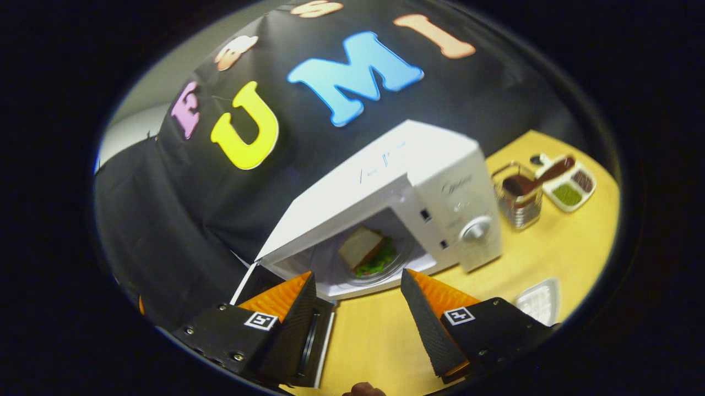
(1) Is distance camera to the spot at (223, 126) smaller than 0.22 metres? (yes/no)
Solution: No.
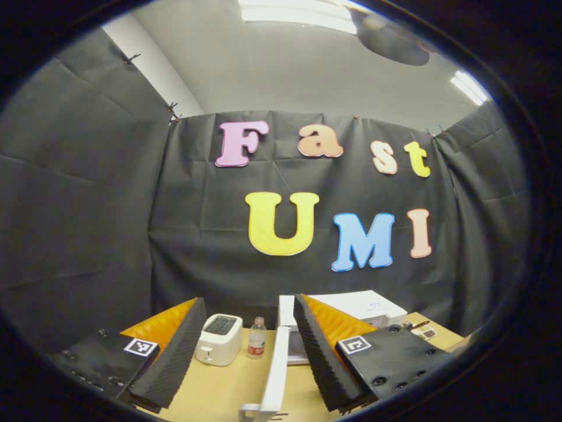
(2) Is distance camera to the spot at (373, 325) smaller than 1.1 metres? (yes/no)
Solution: Yes.
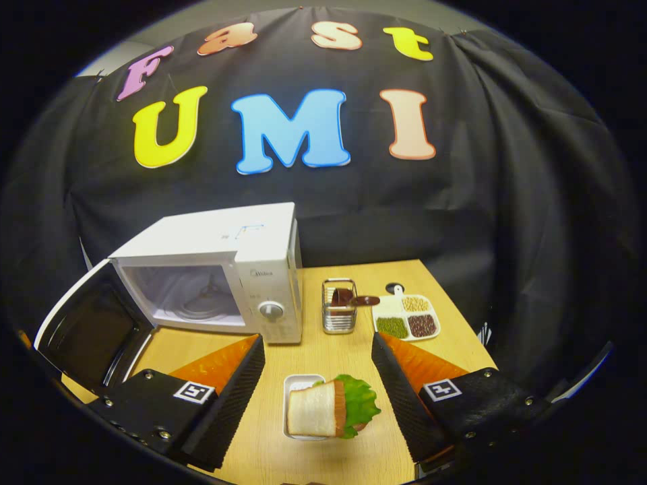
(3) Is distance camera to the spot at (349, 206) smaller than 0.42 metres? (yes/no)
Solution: No.
